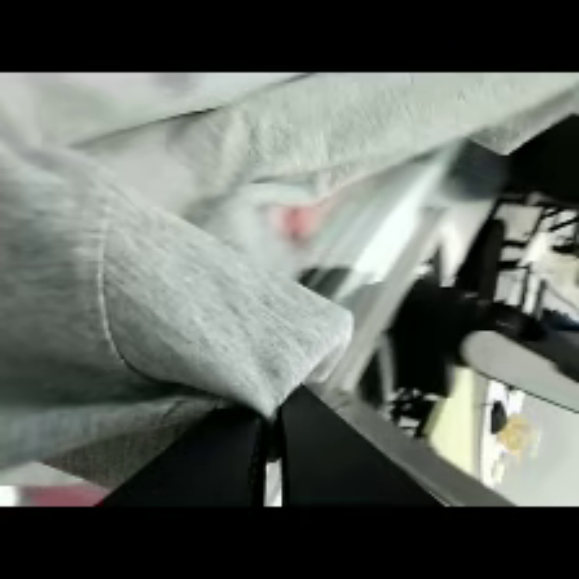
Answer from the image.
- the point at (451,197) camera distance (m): 0.906
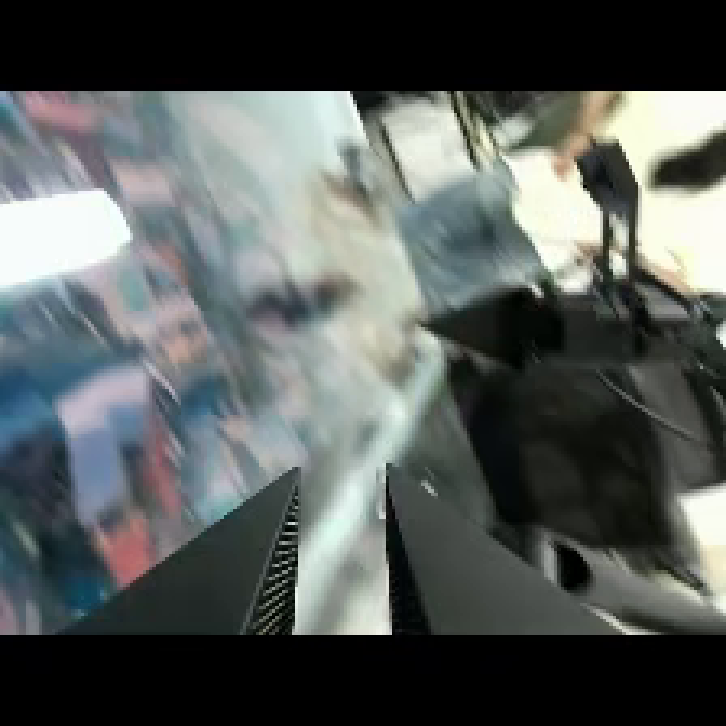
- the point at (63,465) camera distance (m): 0.384
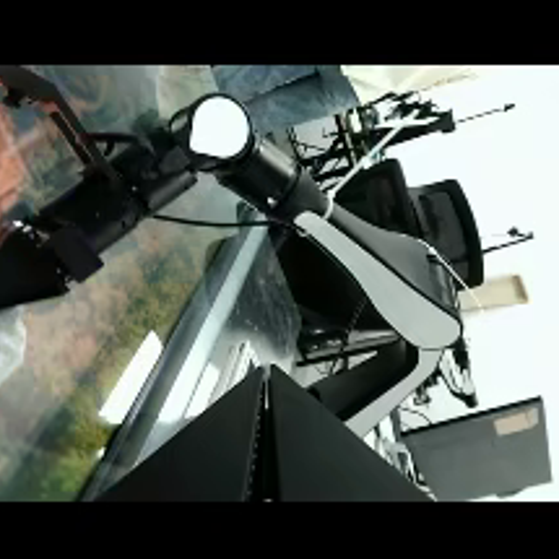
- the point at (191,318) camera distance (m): 0.860
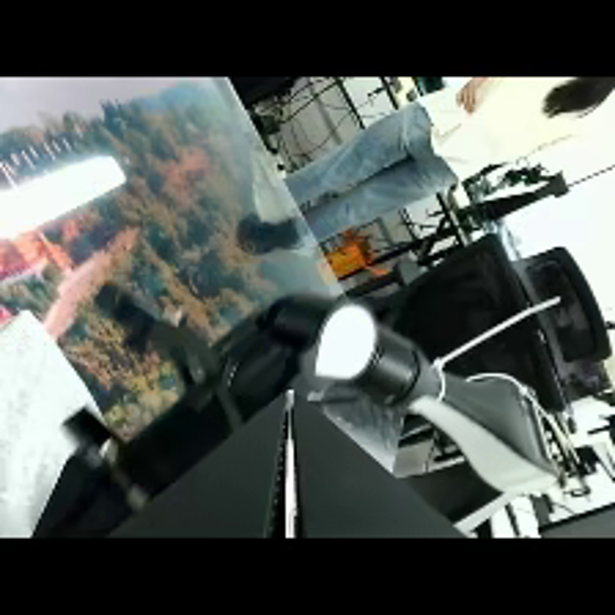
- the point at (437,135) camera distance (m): 2.153
